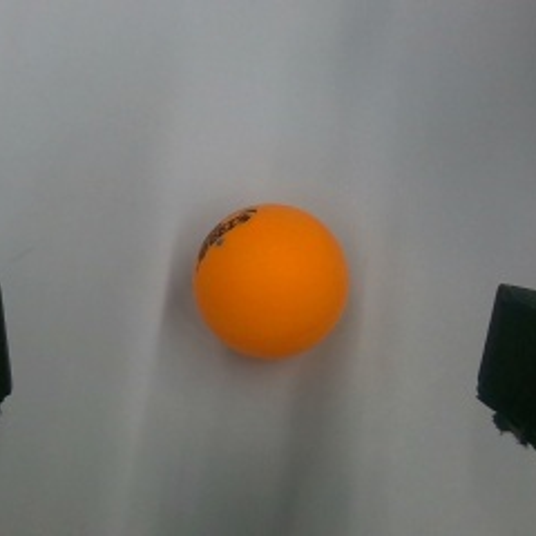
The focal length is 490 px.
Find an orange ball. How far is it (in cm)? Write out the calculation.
Location: (271, 271)
Edge pixels: (271, 204), (271, 358)
Size in the image = 358 - 204 = 154 px
Actual size ≈ 3.8 cm
Depth = focal length · actual size / size in the image = 490 · 3.8 / 154 = 12.1 cm
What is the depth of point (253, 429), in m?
0.14
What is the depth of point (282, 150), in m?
0.16
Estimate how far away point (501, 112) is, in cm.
15.4
